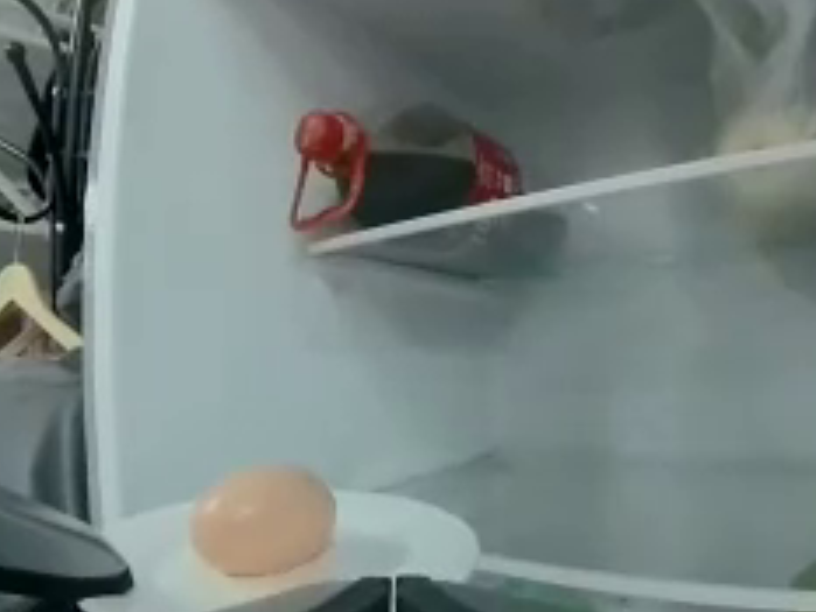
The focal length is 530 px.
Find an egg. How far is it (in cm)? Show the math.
Location: (271, 515)
Endpoints: (190, 521), (334, 521)
Size in pixels = 334 - 190 = 144 px
Actual size ≈ 5.5 cm
Depth = focal length × actual size / size in pixels = 530 × 5.5 / 144 = 20.2 cm
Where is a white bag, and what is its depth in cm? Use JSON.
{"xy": [800, 43], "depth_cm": 25.5}
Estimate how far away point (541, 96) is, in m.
0.522
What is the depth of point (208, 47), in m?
0.310
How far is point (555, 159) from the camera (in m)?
0.530
